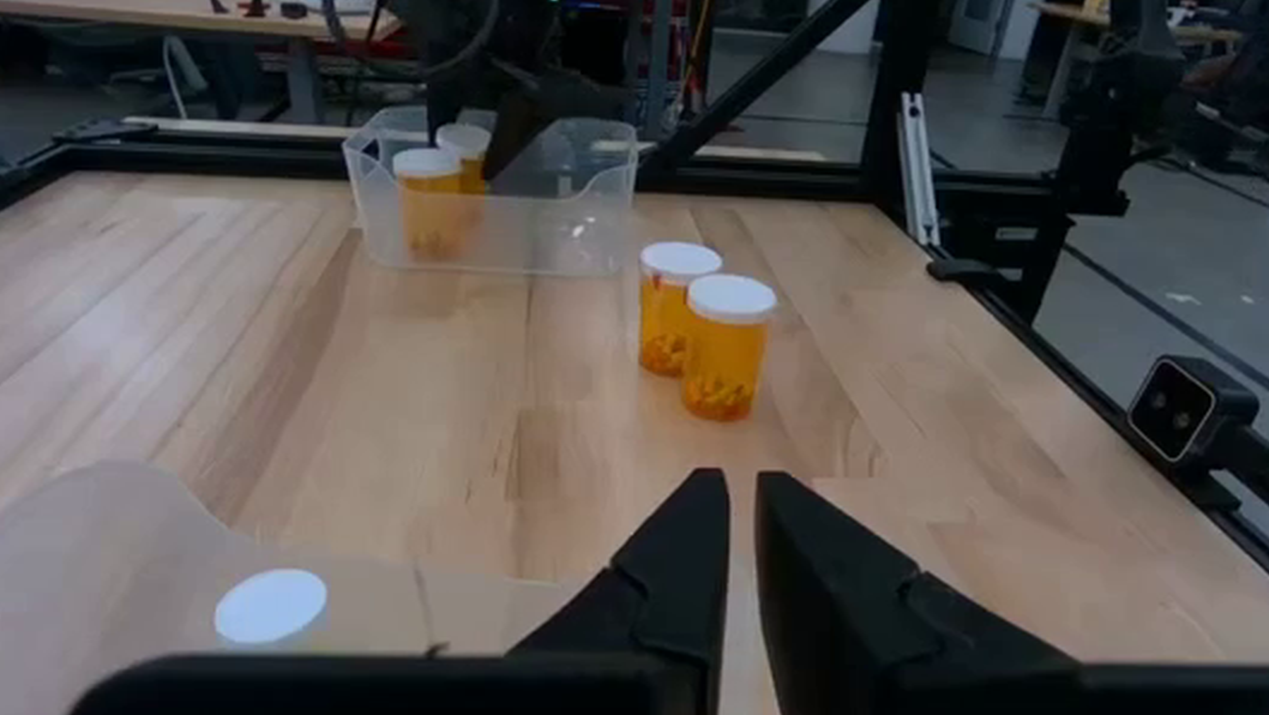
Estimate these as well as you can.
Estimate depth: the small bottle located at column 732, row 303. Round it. 39 cm
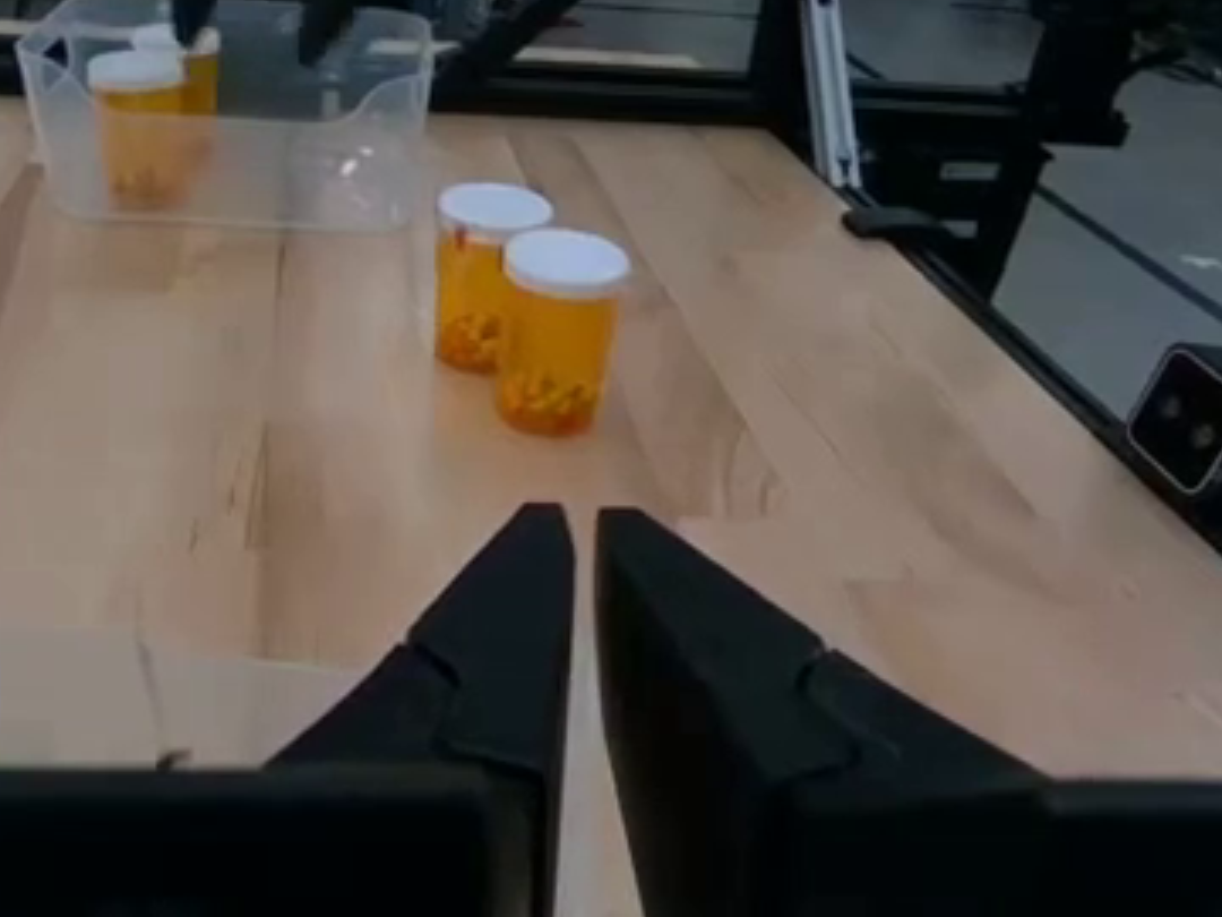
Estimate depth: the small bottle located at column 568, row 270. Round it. 39 cm
